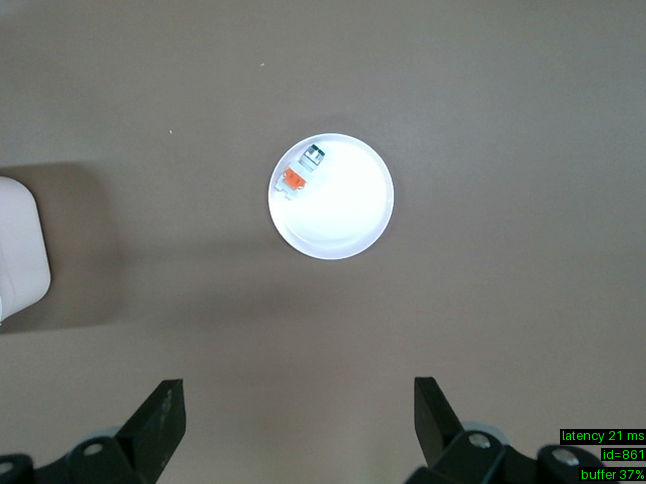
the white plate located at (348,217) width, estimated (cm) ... 18.6
